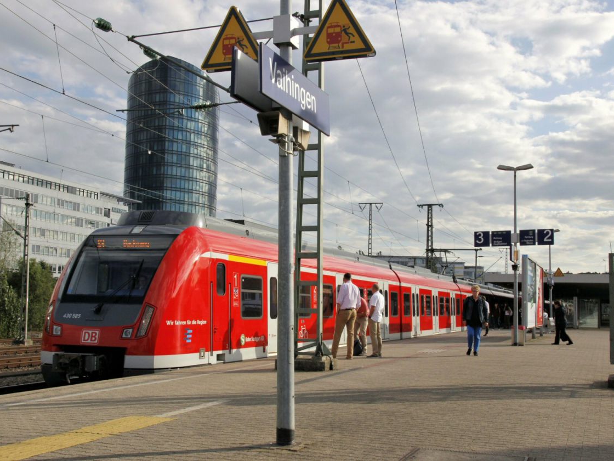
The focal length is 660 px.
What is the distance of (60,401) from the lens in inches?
316

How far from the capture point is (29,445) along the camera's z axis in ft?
18.2

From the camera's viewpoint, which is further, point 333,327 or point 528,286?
point 528,286

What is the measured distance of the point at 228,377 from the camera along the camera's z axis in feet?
33.9

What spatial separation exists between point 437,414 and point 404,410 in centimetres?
40

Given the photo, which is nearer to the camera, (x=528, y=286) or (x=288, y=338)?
(x=288, y=338)

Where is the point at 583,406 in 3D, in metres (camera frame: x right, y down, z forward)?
(3.35, 2.13, 8.06)

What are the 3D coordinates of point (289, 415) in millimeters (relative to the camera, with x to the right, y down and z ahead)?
(-149, 1589, 5662)

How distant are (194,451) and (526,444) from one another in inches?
114

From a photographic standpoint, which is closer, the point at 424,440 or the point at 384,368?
the point at 424,440

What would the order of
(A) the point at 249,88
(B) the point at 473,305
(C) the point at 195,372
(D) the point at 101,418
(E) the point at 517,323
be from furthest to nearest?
(E) the point at 517,323
(B) the point at 473,305
(C) the point at 195,372
(D) the point at 101,418
(A) the point at 249,88

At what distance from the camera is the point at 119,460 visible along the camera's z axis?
5.11m

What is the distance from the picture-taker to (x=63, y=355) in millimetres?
10502

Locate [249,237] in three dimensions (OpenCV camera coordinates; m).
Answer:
(-1.27, 0.16, 14.50)

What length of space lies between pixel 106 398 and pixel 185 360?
3.03 metres

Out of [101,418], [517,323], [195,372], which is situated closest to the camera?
[101,418]

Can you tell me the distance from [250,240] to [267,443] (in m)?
8.65

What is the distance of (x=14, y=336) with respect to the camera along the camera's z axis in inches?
1454

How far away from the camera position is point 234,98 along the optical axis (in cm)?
533

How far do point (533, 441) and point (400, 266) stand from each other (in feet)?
67.9

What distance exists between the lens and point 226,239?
507 inches

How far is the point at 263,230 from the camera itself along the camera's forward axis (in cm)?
1564

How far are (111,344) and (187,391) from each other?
7.96ft
